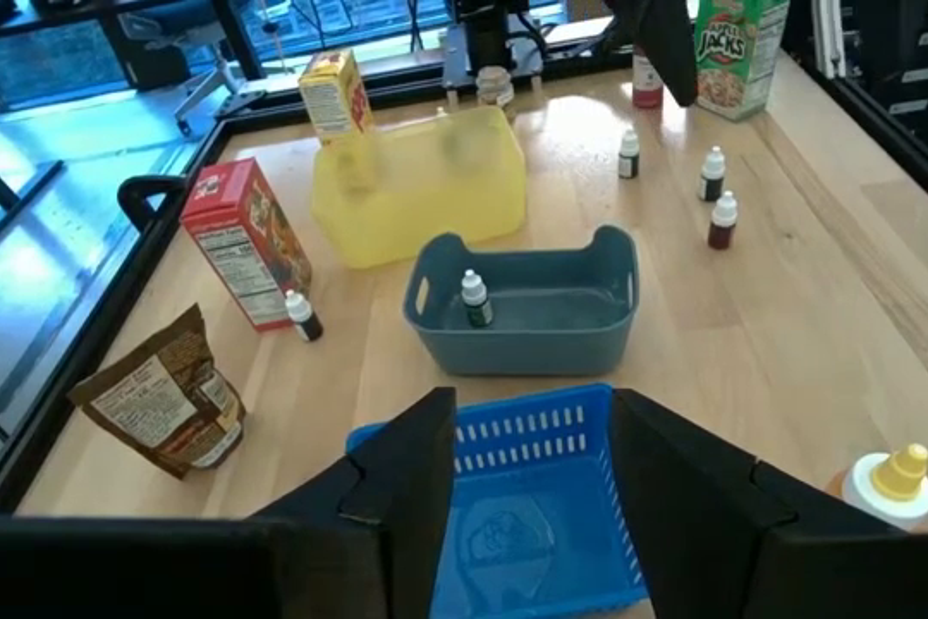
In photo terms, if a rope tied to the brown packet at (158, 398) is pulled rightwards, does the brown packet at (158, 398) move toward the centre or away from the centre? toward the centre
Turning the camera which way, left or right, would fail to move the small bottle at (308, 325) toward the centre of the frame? right
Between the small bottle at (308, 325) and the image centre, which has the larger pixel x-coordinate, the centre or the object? the centre
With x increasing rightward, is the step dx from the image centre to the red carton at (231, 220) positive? no
